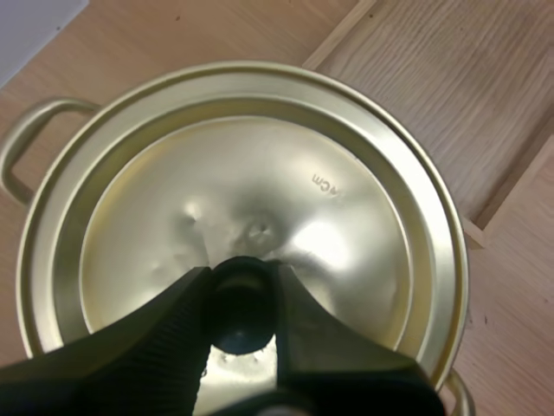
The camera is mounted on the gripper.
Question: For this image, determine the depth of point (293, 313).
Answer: 84 mm.

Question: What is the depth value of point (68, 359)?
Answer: 61 mm.

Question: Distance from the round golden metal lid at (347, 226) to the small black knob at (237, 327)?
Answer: 62 mm.

